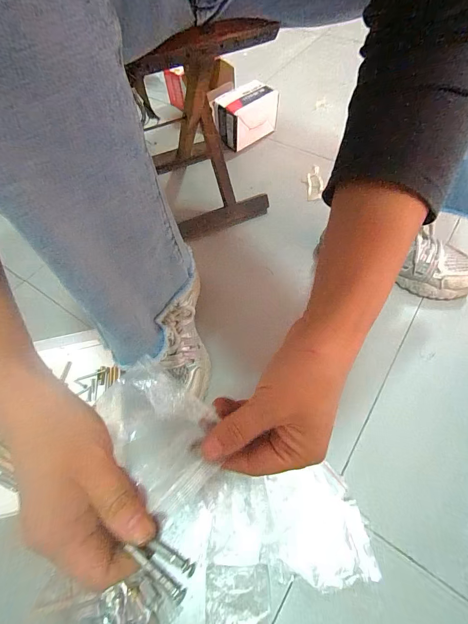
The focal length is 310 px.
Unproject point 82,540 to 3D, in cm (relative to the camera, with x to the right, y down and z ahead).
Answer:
(-7.6, 11.4, 15.3)

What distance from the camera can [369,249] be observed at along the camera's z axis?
17.9 centimetres

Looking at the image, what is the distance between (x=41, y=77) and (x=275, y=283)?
0.45m

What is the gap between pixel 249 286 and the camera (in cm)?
54.9

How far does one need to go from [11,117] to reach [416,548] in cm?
50.0

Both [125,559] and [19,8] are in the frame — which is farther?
[125,559]

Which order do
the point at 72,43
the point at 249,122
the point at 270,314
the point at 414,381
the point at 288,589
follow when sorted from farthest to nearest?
the point at 249,122, the point at 270,314, the point at 414,381, the point at 288,589, the point at 72,43

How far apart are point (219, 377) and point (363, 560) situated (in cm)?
27.0

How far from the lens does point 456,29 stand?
16.6cm

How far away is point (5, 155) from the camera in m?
0.13

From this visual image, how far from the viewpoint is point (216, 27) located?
34.8 cm

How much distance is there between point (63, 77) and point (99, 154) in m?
0.04

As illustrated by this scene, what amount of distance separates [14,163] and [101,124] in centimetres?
4.9

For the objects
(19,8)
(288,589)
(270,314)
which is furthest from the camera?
(270,314)

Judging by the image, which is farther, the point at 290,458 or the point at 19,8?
the point at 290,458

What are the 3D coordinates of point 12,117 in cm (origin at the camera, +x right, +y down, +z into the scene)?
(-9.4, -8.3, 13.0)

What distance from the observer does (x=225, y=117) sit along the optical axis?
0.66 m

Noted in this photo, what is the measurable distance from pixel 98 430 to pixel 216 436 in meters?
0.07

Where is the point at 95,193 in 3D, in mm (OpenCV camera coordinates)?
(-83, -71, 183)

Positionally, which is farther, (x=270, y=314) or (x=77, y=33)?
(x=270, y=314)

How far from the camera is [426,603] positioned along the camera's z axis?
31.8 cm

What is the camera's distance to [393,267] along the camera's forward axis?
18.2cm

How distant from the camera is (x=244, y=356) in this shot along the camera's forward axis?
49.0 centimetres
